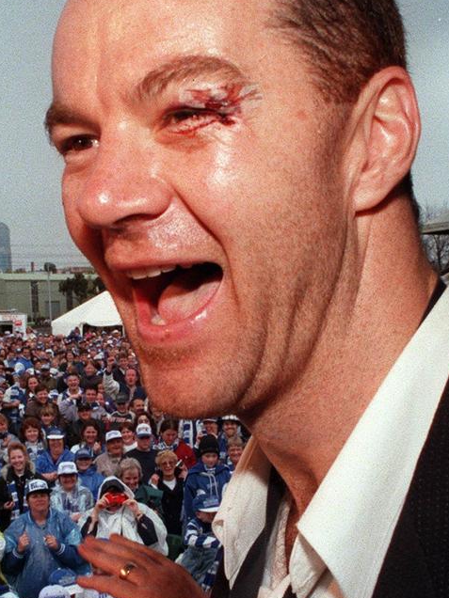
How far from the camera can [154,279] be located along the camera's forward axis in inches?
47.8

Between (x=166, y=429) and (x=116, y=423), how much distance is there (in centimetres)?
91

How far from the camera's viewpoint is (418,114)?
3.88ft

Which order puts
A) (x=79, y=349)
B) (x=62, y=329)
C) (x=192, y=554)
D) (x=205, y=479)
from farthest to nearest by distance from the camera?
(x=62, y=329) > (x=79, y=349) > (x=205, y=479) > (x=192, y=554)

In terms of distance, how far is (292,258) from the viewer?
3.58 feet

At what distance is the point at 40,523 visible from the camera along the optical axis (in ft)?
24.3

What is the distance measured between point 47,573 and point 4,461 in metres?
3.45

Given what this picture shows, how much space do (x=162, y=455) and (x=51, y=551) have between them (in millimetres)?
2373

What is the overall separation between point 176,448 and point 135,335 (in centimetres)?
907

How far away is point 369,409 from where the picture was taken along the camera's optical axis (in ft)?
3.57

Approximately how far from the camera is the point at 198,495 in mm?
8321

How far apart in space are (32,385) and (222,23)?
14332 mm

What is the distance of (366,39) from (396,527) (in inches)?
28.0

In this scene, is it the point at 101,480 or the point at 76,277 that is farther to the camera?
the point at 76,277

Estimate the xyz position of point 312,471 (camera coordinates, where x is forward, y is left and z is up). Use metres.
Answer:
(1.29, -0.15, -0.28)

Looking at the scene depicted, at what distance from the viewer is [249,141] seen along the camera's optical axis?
1087 millimetres

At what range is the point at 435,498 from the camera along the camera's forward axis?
3.16ft

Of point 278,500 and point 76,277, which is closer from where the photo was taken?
point 278,500

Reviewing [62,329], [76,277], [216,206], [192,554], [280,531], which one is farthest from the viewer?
[76,277]

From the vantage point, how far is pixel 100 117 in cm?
113

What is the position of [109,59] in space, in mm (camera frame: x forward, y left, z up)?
(1107, 164, 342)

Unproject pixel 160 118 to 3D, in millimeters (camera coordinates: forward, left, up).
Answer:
(1090, 90, 254)
